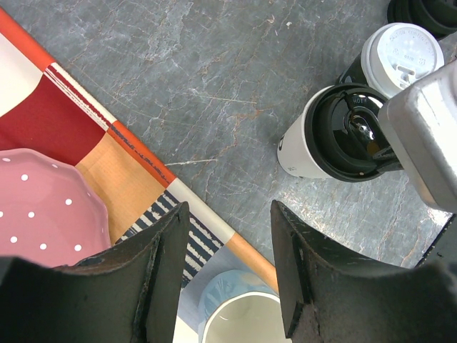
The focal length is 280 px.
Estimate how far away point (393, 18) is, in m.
0.40
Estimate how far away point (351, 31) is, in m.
0.39
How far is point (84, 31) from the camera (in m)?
0.33
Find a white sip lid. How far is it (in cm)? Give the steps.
Pixel: (400, 53)
Edges: (364, 75), (431, 35)
Span in pixels = sqrt((431 - 364)^2 + (75 - 35)^2) = 78 px
Real span: about 8.3 cm
Depth = focal length * real span / span in pixels = 280 * 8.3 / 78 = 29.8 cm
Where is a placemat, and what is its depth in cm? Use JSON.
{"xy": [50, 117], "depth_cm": 31.0}
